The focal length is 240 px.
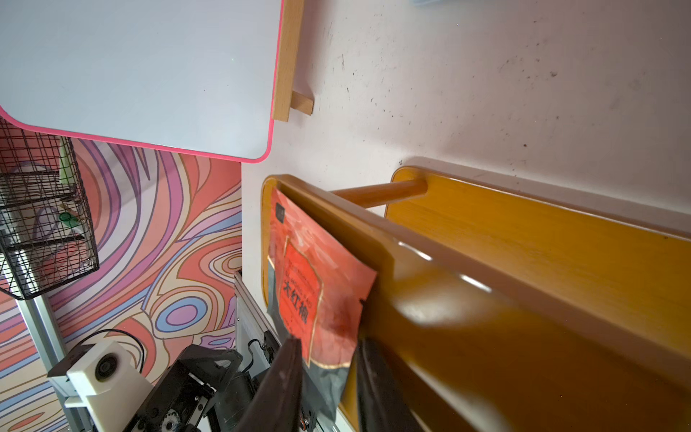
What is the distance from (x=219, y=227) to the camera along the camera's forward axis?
625mm

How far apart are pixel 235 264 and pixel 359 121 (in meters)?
0.566

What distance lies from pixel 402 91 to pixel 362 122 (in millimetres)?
53

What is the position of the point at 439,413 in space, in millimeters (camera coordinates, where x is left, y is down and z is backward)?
(-33, 58, -76)

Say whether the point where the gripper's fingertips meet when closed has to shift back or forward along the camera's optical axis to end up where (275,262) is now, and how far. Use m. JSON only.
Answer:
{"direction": "forward", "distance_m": 0.043}

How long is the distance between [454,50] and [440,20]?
27 mm

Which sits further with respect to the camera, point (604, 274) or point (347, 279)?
point (604, 274)

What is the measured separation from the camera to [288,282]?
0.422ft

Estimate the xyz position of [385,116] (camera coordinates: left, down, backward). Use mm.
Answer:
(-51, -93, -242)

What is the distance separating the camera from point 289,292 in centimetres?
12.9

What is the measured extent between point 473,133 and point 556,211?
0.073 meters

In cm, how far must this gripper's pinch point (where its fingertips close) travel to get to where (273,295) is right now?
6.4

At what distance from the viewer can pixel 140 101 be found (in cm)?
27.2

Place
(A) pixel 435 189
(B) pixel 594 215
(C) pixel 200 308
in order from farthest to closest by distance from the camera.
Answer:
(C) pixel 200 308 > (A) pixel 435 189 > (B) pixel 594 215

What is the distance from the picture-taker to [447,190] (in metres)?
0.196

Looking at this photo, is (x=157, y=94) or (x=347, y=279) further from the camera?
(x=157, y=94)

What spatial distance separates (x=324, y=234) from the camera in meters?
0.101

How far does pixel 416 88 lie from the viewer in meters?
0.213

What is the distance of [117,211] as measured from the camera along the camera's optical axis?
1.594ft

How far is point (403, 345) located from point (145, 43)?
0.346 meters

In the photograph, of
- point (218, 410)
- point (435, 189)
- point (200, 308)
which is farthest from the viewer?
point (200, 308)

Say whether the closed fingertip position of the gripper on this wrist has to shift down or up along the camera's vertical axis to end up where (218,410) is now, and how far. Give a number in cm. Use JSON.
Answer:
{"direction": "down", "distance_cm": 25.8}

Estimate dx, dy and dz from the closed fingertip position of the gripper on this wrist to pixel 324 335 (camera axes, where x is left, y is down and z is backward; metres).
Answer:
(0.005, -0.001, -0.014)

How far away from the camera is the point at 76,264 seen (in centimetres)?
45.9

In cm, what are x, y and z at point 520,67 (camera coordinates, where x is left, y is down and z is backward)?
(-12.3, -9.0, -15.8)
